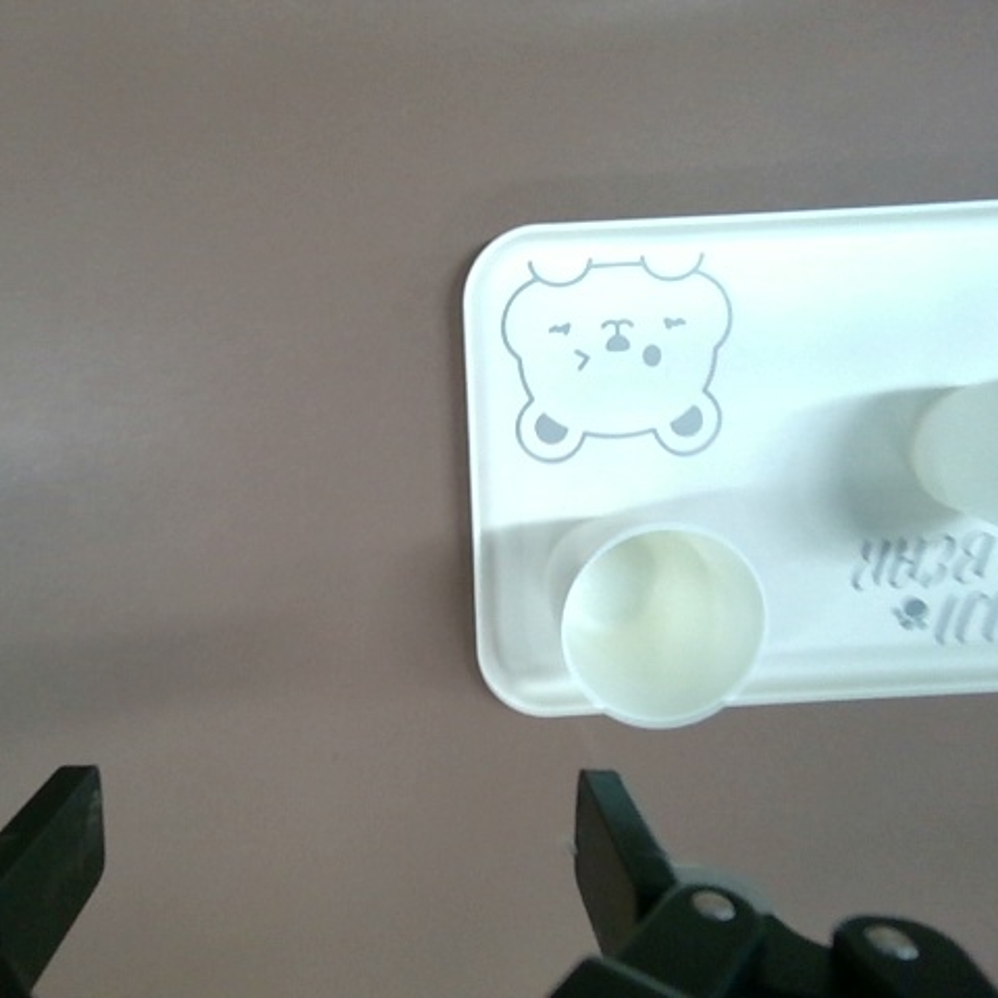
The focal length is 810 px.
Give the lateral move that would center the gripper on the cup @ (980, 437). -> Looks like 248 mm to the right.
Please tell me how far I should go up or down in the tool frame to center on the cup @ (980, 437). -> Shift 77 mm up to line up.
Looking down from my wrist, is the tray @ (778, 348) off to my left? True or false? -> False
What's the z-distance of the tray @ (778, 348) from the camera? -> Maybe 362 mm.
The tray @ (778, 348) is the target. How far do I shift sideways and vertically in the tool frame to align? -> The gripper should go 186 mm to the right and 117 mm up.
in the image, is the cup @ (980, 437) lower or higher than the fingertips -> In the image, the cup @ (980, 437) appears higher than the fingertips.
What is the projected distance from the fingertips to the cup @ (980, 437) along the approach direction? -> 165 mm along the approach axis.
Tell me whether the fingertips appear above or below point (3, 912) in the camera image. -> The fingertips appear above point (3, 912) in the camera image.
